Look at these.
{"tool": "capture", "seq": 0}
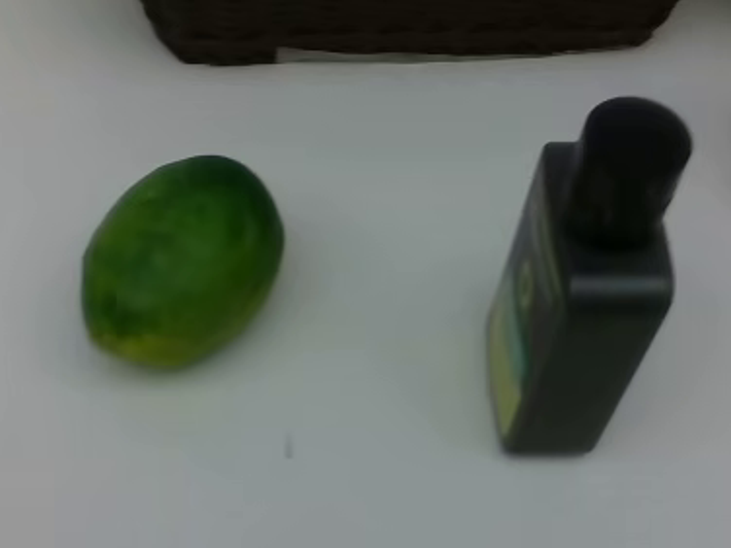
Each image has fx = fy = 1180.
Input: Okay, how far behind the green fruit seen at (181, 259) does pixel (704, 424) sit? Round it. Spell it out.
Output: six centimetres
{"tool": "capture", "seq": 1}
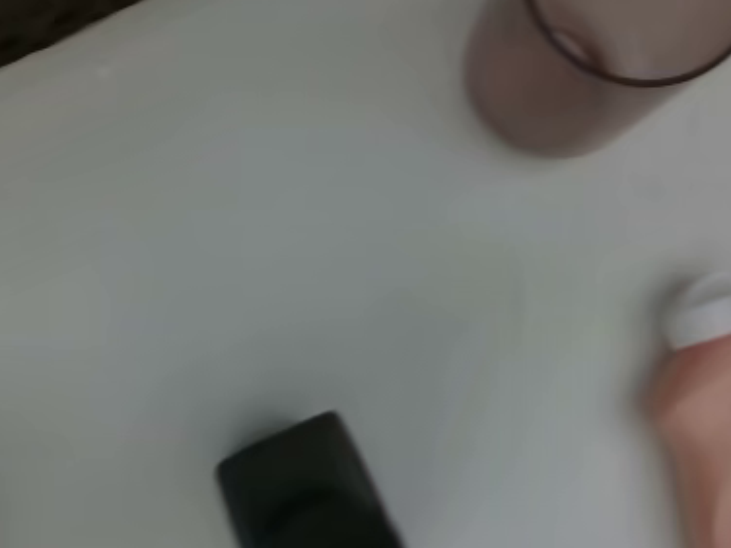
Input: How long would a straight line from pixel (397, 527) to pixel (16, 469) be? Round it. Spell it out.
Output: twelve centimetres
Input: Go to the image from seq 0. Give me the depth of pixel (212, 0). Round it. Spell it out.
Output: forty-nine centimetres
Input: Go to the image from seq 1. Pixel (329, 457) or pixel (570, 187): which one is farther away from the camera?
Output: pixel (570, 187)
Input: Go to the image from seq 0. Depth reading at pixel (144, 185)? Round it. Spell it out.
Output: forty-one centimetres
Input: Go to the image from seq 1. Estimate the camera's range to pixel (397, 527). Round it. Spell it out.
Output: thirty-seven centimetres
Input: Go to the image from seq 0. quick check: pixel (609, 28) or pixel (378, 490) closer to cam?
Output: pixel (378, 490)
